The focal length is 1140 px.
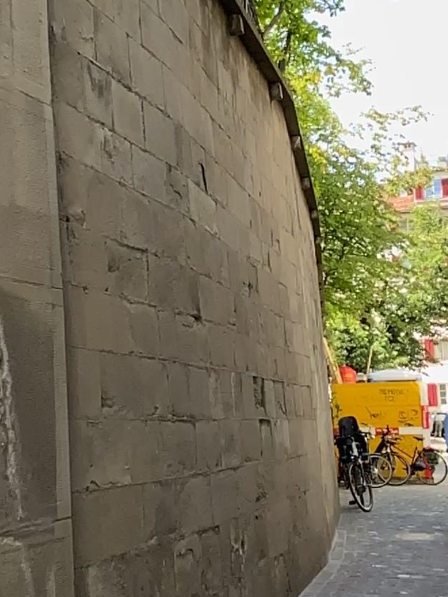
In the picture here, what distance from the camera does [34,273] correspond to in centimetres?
434

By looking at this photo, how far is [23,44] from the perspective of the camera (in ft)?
14.3

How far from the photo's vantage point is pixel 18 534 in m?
4.10

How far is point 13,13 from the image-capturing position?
14.1 ft
